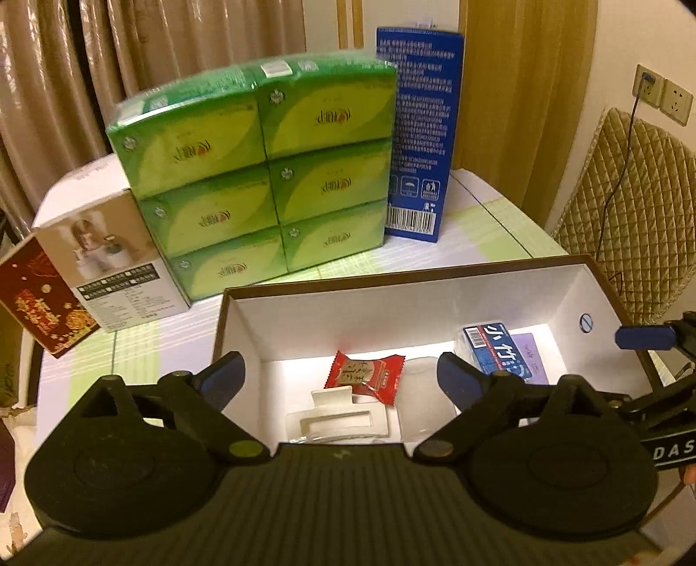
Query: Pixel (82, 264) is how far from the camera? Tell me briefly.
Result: From the viewpoint of this photo, pixel (82, 264) is 266 millimeters away.
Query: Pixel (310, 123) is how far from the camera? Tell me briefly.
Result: From the viewpoint of this photo, pixel (310, 123) is 269 millimeters away.
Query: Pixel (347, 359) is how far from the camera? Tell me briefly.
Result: From the viewpoint of this photo, pixel (347, 359) is 304 millimeters away.
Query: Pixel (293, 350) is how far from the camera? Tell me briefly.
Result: From the viewpoint of this photo, pixel (293, 350) is 312 millimeters away.
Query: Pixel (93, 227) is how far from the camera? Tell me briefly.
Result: From the viewpoint of this photo, pixel (93, 227) is 247 millimeters away.
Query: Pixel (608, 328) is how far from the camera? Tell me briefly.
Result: From the viewpoint of this photo, pixel (608, 328) is 226 millimeters away.
